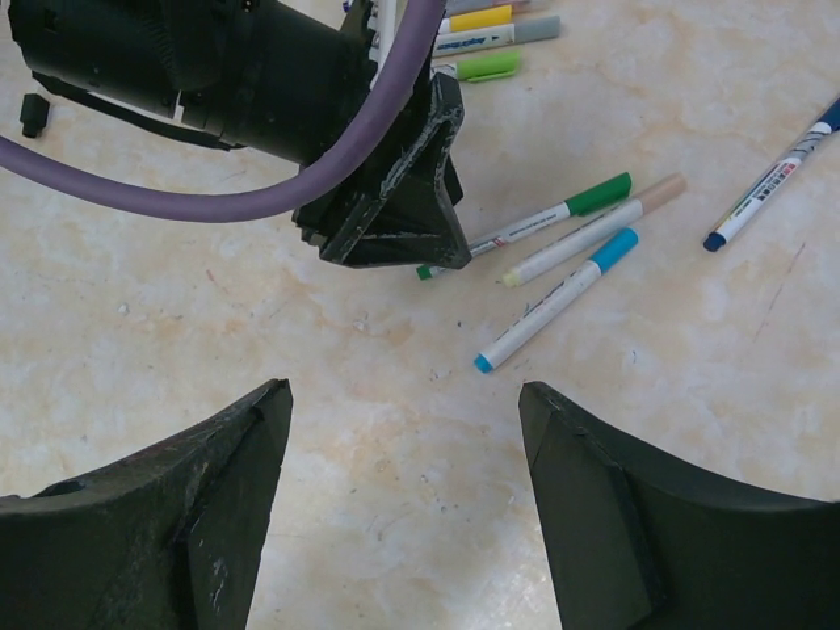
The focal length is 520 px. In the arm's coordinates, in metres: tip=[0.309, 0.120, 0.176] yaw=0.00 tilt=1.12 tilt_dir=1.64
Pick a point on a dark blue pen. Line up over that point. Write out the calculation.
Dark blue pen: at (775, 177)
Spot straight below the gripper: (448, 418)
Offset right in the picture ≈ 0.196 m
Offset up in the picture ≈ 0.138 m
Picture right, in the arm's axes = (cos(yaw), sin(yaw)) = (cos(0.00), sin(0.00)) = (1.000, 0.000)
Picture up, in the arm's axes = (-sin(yaw), cos(yaw)) = (0.000, 1.000)
Move = offset right · picture right + offset up · picture up = 0.196 · (1.000, 0.000) + 0.138 · (0.000, 1.000) = (0.196, 0.138) m
New position = tip + move = (0.309, 0.120) + (0.196, 0.138) = (0.505, 0.258) m
Distance to move = √(0.196² + 0.138²) = 0.240 m
Lined up before moving (within 0.02 m)? 0.240 ≥ 0.02, so no
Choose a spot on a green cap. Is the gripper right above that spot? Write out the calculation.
Green cap: at (600, 196)
Spot straight below the gripper: (448, 418)
Offset right in the picture ≈ 0.095 m
Offset up in the picture ≈ 0.131 m
Picture right, in the arm's axes = (cos(yaw), sin(yaw)) = (cos(0.00), sin(0.00)) = (1.000, 0.000)
Picture up, in the arm's axes = (-sin(yaw), cos(yaw)) = (0.000, 1.000)
Move = offset right · picture right + offset up · picture up = 0.095 · (1.000, 0.000) + 0.131 · (0.000, 1.000) = (0.095, 0.131) m
New position = tip + move = (0.309, 0.120) + (0.095, 0.131) = (0.404, 0.251) m
Distance to move = √(0.095² + 0.131²) = 0.162 m
Lined up (within 0.02 m)? 0.162 ≥ 0.02, so no
